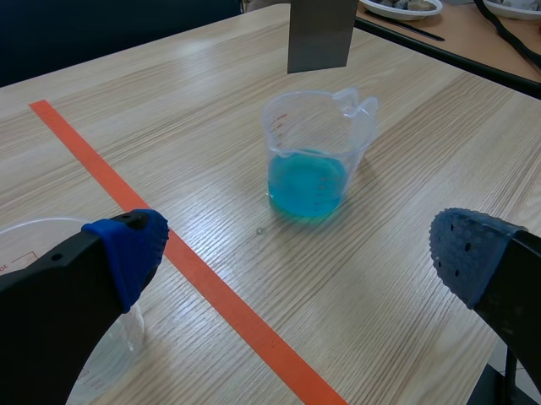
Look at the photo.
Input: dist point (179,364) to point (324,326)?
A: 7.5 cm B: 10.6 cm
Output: B: 10.6 cm
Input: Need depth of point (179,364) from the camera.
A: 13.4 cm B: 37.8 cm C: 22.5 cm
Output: C: 22.5 cm
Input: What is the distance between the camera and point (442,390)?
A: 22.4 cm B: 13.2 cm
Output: A: 22.4 cm
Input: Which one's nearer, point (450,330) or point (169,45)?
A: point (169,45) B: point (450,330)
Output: B: point (450,330)
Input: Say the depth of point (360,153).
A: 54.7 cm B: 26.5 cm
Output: B: 26.5 cm
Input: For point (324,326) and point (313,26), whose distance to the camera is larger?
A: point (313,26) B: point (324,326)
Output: A: point (313,26)
